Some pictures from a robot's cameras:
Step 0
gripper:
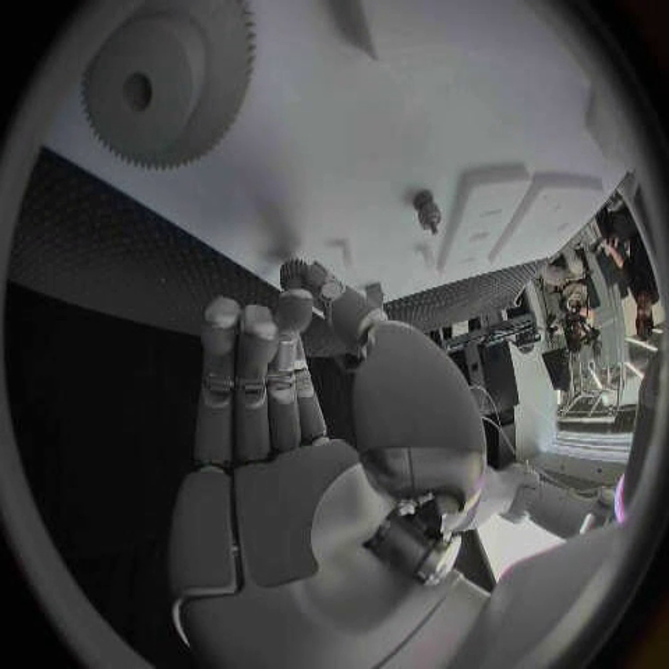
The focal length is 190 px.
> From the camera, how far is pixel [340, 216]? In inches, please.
4.2
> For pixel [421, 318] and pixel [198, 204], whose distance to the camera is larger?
pixel [421, 318]
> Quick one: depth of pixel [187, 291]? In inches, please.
5.8
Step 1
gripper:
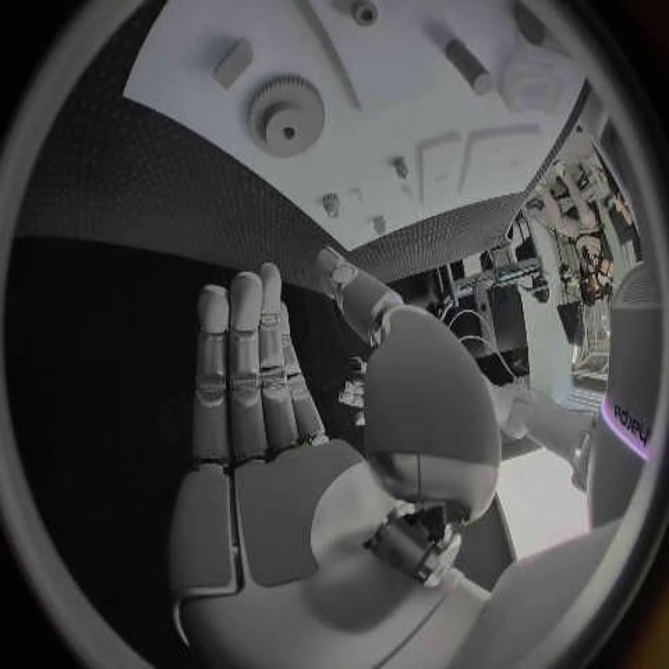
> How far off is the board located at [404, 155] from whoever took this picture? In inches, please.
6.5
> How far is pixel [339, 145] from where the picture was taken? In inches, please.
5.8
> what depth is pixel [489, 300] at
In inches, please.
34.6
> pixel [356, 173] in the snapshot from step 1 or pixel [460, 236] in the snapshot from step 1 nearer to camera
pixel [356, 173] in the snapshot from step 1
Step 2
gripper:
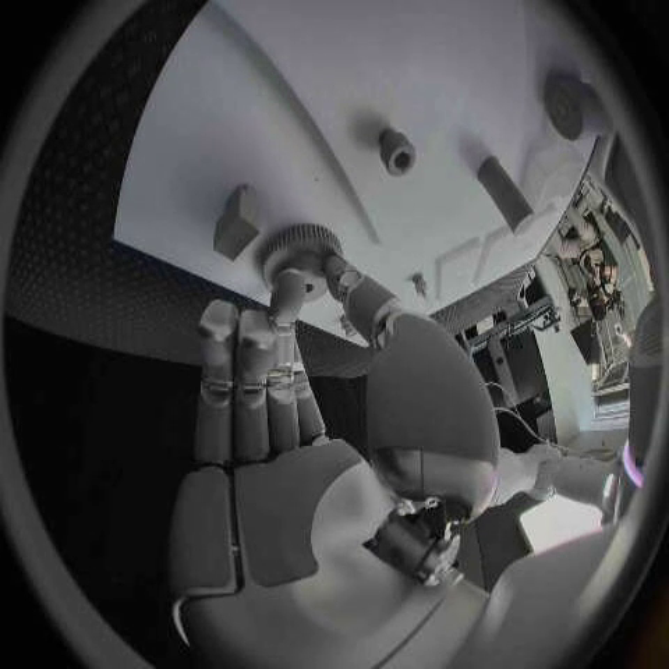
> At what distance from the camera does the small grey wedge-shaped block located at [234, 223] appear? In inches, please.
2.6
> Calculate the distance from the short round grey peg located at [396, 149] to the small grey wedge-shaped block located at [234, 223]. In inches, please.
2.6
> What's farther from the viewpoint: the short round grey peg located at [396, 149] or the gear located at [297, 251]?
gear
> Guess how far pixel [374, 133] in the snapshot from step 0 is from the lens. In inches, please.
2.4
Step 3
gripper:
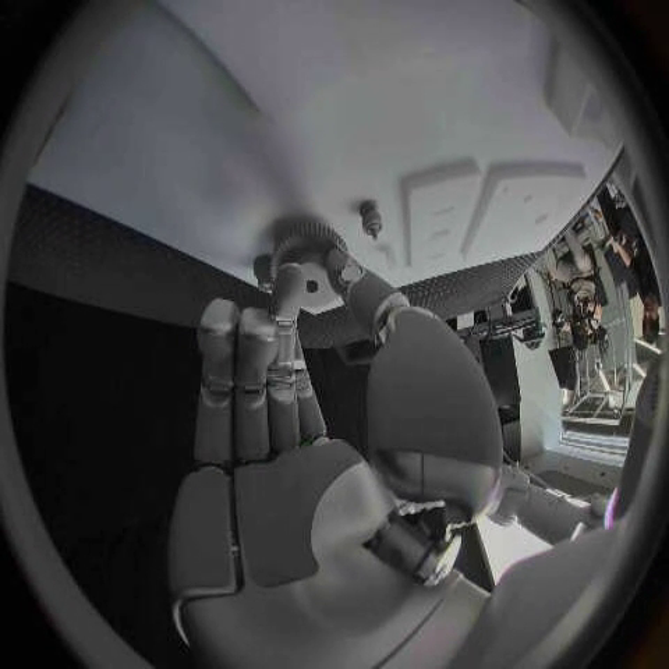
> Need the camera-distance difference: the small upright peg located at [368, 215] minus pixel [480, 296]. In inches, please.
-9.3
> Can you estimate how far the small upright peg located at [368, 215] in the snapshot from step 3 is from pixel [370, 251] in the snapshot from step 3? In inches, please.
2.3
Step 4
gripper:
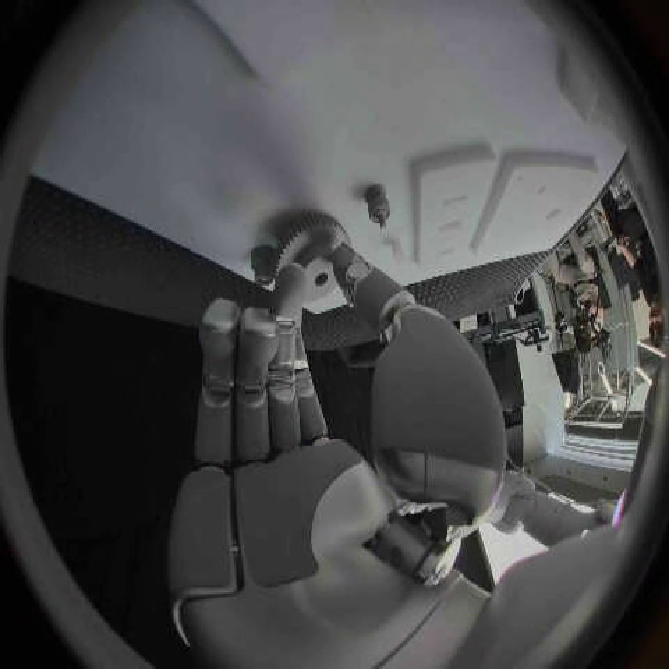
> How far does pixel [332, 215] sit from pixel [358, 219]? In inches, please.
0.8
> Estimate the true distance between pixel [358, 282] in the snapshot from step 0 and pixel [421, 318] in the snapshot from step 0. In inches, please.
10.5
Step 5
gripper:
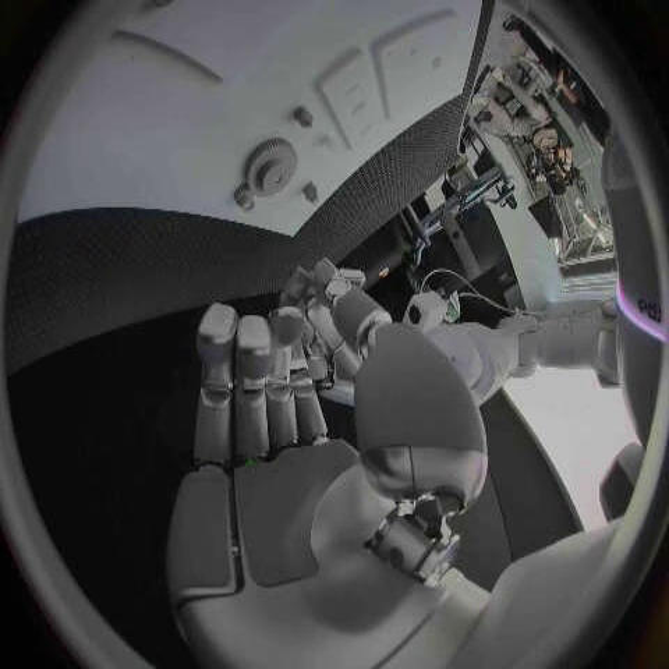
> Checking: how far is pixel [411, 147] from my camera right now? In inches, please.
10.6
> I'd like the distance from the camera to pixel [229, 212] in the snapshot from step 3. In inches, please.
3.9
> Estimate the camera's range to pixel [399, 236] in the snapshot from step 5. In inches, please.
50.2
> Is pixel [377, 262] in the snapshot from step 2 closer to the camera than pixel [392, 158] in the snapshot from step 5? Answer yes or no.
yes
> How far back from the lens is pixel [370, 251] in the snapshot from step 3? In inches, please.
6.5
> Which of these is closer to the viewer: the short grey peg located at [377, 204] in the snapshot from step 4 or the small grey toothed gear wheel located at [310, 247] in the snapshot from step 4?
short grey peg
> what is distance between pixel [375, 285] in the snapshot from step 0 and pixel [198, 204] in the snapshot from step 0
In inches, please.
6.7
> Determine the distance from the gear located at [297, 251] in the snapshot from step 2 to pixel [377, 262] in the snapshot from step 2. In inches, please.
3.1
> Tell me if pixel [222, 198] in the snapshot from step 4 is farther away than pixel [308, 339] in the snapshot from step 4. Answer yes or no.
no
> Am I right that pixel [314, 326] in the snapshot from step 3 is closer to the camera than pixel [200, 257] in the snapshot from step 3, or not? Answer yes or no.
no
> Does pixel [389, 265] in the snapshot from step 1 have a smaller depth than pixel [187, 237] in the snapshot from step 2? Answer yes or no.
no
